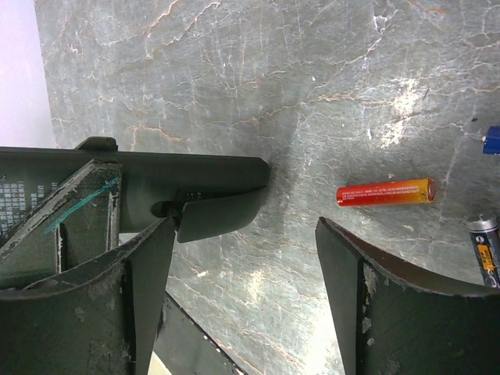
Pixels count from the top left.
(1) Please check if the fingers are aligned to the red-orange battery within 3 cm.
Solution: no
